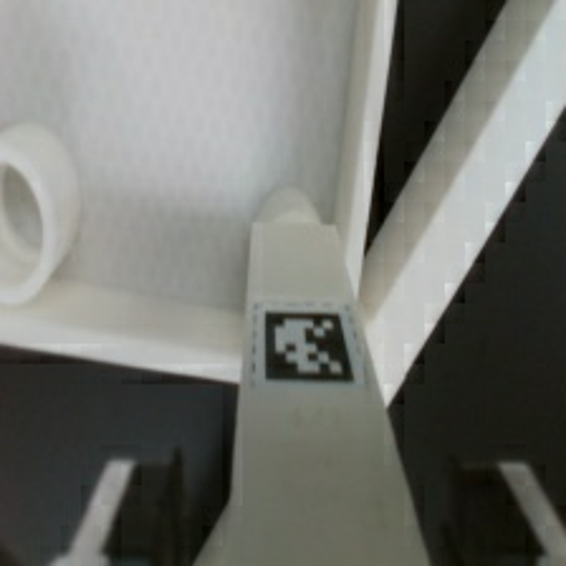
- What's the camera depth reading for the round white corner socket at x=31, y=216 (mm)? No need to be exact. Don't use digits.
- One hundred sixty-three millimetres.
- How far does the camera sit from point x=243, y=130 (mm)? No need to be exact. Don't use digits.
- One hundred sixty-six millimetres.
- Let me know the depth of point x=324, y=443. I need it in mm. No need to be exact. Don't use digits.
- Seventy-nine millimetres.
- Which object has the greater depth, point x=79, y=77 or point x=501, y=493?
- Point x=79, y=77.
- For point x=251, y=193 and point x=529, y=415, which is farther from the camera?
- Point x=529, y=415.
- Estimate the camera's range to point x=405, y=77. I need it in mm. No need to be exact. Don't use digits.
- One hundred seventy-two millimetres.
